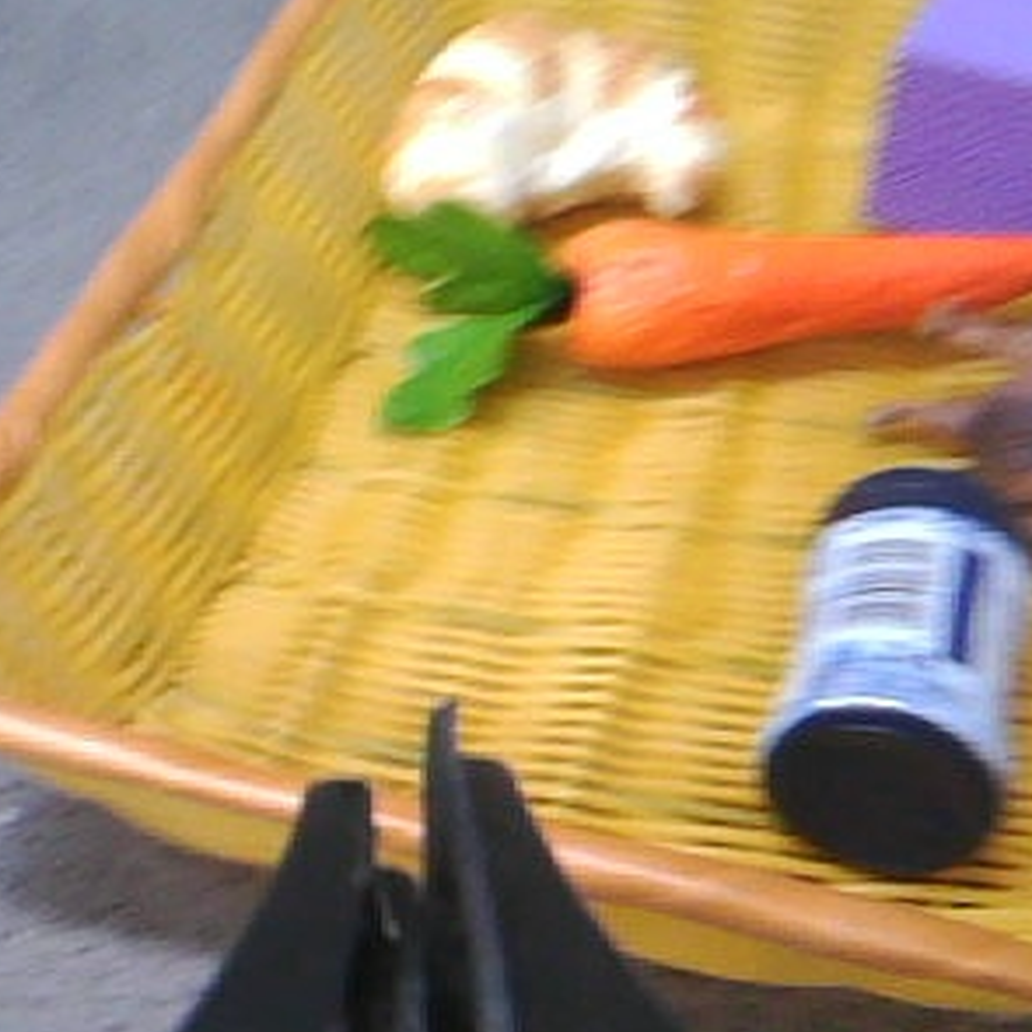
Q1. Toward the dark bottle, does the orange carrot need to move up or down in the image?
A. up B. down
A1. B

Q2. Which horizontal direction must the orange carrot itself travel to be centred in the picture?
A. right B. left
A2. B

